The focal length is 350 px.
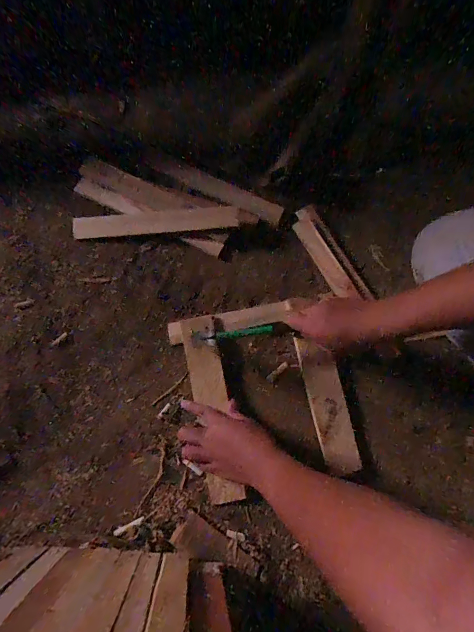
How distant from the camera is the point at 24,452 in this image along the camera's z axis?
531mm

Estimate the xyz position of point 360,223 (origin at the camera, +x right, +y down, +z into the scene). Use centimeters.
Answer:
(21.5, -16.1, 60.7)

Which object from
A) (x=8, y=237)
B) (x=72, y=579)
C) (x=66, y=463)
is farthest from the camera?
(x=8, y=237)

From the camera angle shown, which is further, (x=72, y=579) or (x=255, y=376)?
(x=255, y=376)

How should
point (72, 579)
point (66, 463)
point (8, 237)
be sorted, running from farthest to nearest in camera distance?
point (8, 237) > point (66, 463) > point (72, 579)

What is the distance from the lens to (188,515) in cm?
51.7

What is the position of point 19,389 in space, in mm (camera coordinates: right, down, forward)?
(-347, 118, 557)

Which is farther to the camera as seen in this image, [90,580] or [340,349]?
[340,349]

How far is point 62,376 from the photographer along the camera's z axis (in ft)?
1.868

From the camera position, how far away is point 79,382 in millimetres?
571

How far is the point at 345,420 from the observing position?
1.837 feet

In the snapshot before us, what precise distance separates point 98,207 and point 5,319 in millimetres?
241

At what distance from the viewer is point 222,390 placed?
558 millimetres

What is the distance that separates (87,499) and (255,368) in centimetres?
31.5

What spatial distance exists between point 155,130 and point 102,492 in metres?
0.557

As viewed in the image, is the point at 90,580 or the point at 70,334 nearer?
the point at 90,580

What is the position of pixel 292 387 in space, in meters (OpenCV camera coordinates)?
(0.092, 0.118, 0.578)

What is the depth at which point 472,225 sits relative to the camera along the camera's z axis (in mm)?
516

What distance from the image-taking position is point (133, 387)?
0.573 metres

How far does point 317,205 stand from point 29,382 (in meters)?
0.563

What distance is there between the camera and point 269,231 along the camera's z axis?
2.048ft

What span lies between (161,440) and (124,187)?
0.429 metres

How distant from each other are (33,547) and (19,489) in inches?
3.33
